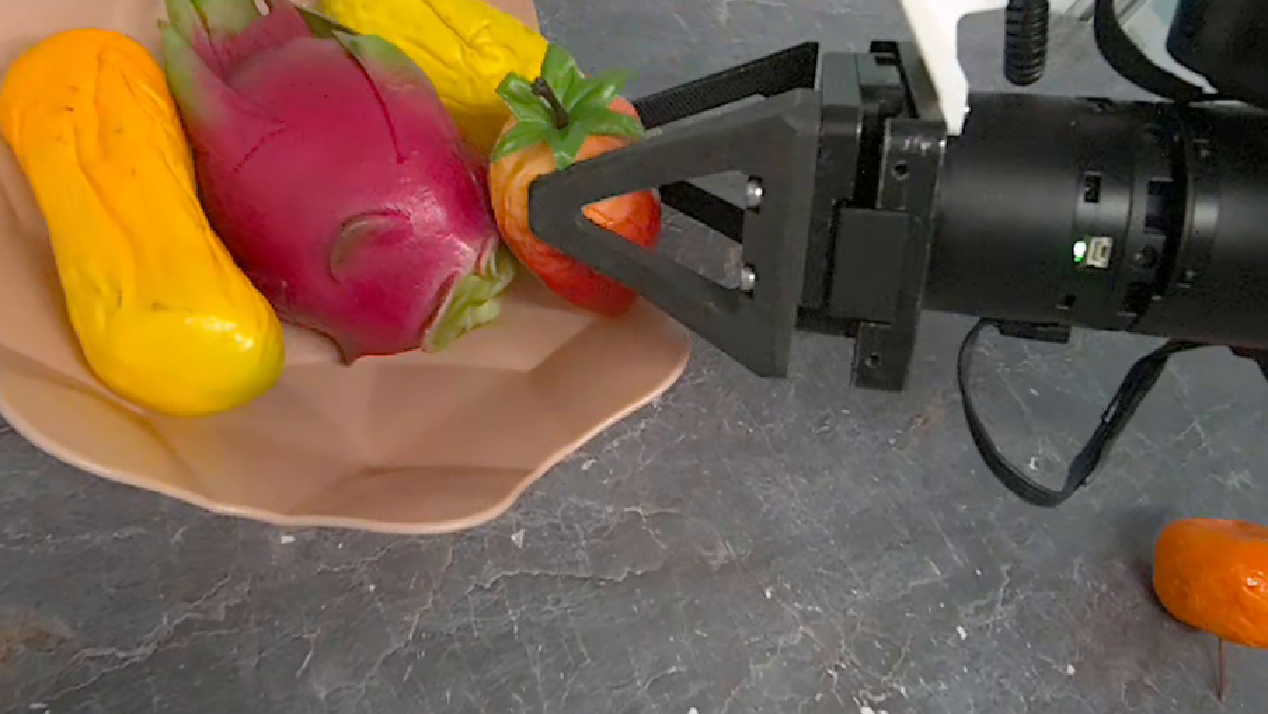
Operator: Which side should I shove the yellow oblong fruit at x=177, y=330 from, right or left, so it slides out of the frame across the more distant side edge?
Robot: left
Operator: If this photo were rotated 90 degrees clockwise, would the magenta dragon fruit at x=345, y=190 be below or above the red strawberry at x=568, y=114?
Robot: above
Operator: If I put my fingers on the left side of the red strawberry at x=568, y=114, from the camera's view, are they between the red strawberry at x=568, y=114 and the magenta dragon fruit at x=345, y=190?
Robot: yes
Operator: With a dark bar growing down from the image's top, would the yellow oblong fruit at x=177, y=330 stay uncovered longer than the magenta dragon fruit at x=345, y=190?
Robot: yes
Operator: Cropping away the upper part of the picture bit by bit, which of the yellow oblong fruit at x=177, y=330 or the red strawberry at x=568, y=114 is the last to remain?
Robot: the yellow oblong fruit
